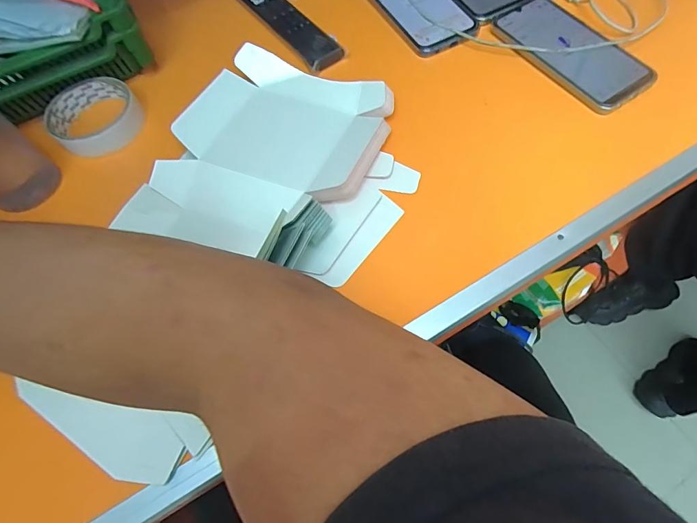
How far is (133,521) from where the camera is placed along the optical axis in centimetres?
27.3

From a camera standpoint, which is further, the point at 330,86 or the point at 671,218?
the point at 671,218

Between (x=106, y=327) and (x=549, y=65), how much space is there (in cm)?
44.5

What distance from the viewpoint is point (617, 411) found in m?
0.96

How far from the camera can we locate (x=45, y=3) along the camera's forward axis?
16.44 inches

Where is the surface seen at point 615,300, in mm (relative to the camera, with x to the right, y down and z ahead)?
(734, 106, 1004)

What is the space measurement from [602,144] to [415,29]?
239mm

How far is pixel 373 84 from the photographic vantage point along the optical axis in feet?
1.29

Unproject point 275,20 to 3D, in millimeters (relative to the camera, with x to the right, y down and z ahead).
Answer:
(-81, -280, 479)

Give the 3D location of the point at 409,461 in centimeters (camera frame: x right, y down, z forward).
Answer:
(1.8, 5.6, 10.8)

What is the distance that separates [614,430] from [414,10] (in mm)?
1079

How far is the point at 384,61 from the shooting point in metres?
0.44

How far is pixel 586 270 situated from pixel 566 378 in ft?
1.10

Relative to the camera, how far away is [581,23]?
0.41 meters

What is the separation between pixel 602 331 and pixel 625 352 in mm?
83

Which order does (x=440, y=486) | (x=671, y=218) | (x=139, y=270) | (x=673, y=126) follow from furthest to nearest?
(x=671, y=218) > (x=673, y=126) > (x=139, y=270) > (x=440, y=486)

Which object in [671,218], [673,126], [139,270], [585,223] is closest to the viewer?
[139,270]

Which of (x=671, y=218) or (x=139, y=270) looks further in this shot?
(x=671, y=218)

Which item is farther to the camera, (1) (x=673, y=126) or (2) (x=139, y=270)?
(1) (x=673, y=126)

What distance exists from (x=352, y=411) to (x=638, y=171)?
37.7 centimetres

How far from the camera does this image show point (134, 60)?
46.5 cm

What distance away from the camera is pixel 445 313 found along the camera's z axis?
0.992 feet

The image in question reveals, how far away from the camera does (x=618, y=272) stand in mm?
933
